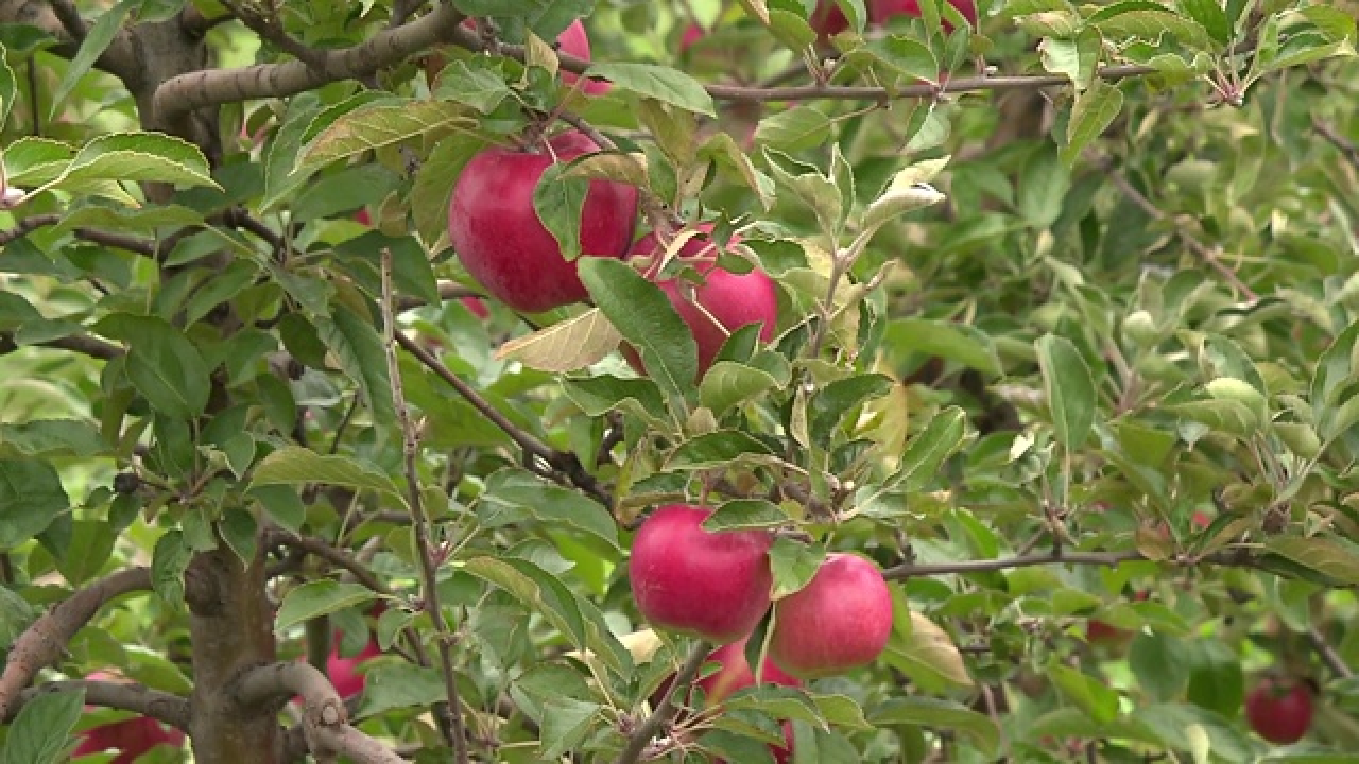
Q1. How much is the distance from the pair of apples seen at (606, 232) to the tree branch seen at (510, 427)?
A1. Straight line: 0.21 m.

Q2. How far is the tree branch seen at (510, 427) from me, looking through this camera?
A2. Estimated at 1.38 m.

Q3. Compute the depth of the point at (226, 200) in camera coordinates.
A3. I'd estimate 1.36 m.

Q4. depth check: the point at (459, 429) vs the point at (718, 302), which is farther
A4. The point at (459, 429) is farther.

